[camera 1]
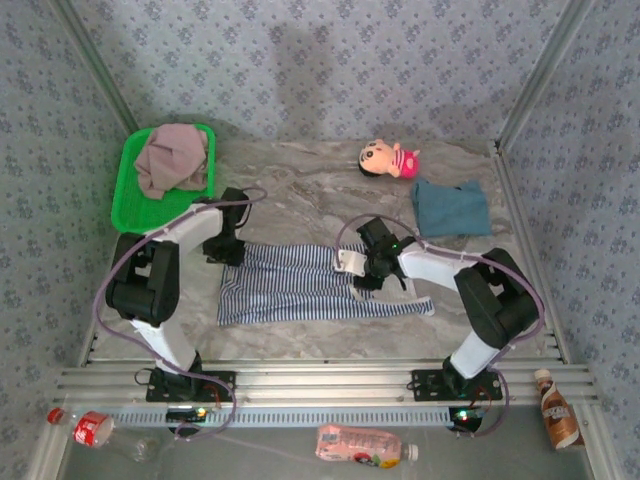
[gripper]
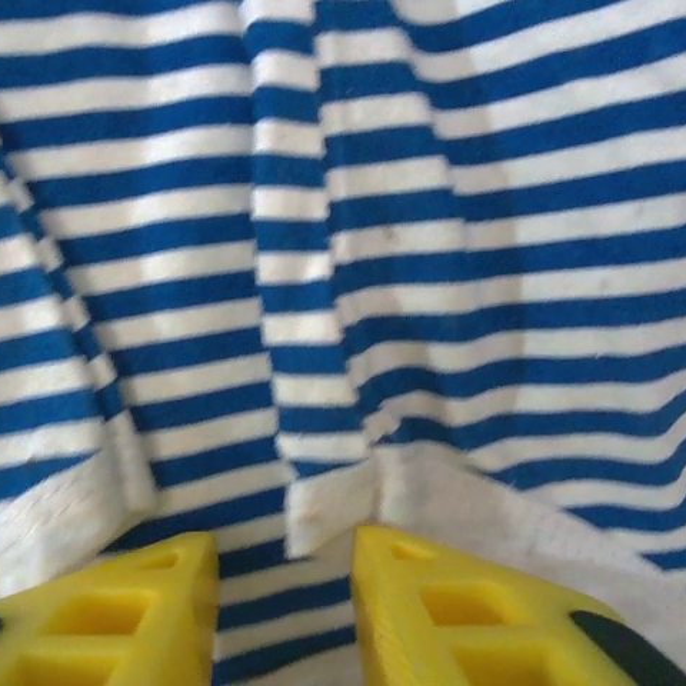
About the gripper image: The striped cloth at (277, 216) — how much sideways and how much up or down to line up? It needs 1 mm to the left and 52 mm up.
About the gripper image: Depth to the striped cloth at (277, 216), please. Its depth is about 92 mm.
